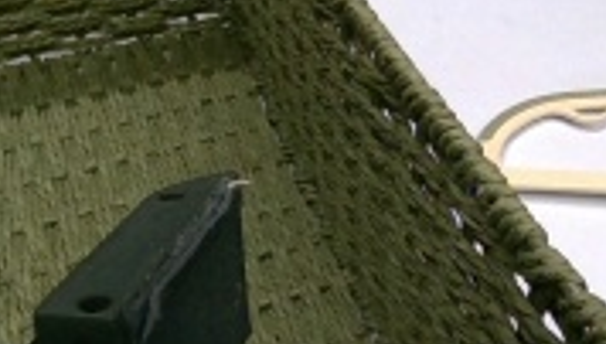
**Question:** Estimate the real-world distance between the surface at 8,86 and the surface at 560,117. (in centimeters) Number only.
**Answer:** 26.0

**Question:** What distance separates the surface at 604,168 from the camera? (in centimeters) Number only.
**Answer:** 31.7

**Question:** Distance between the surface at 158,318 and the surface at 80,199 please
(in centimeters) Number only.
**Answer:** 25.1

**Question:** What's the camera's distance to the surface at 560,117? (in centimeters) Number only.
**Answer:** 34.6

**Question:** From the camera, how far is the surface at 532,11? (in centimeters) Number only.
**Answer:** 41.8

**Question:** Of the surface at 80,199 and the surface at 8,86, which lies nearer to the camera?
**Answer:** surface at 80,199

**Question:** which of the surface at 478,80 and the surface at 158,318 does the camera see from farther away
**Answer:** surface at 478,80

